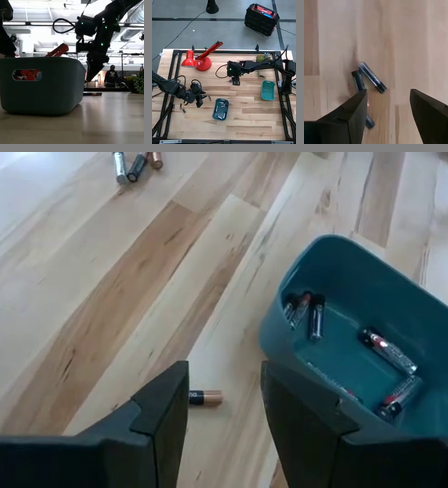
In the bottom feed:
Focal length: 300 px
Operator: Which way should I jog the tool to line it up with the tray at (424, 329), left or right?
Options: right | left
Robot: right
Operator: How far forward along the gripper's pointing direction does the tray at (424, 329) sit relative to the gripper's fingertips?
Options: 12.8 cm | 6.6 cm
Robot: 12.8 cm
